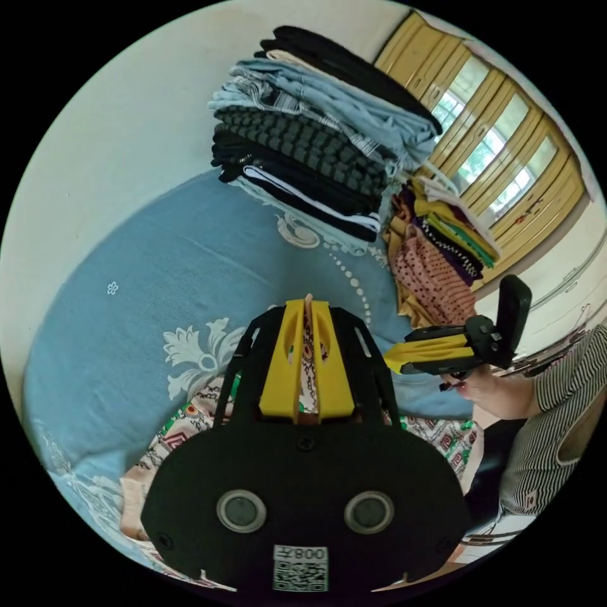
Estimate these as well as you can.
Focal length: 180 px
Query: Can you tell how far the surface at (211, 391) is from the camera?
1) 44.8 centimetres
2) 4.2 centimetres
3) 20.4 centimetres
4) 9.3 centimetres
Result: 3
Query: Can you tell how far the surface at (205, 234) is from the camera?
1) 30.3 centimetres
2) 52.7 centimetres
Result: 1
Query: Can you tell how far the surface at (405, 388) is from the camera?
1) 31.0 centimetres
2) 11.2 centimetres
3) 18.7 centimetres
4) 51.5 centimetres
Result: 1
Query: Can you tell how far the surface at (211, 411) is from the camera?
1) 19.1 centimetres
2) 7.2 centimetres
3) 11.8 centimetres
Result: 1
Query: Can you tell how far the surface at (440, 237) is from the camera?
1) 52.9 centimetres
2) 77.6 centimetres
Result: 1
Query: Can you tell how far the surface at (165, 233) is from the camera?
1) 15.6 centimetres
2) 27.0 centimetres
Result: 2
